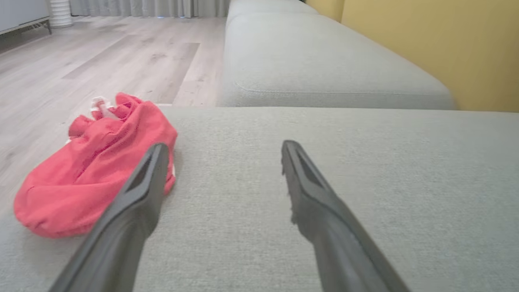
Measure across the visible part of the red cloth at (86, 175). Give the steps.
Real size ≈ 17.0 cm
Opposite edges: (16, 216), (171, 127)
Size in the image = √((171 − 16)² + (216 − 127)²) = 179 px
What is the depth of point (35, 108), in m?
1.34
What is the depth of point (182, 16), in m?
3.68
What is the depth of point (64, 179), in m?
0.28
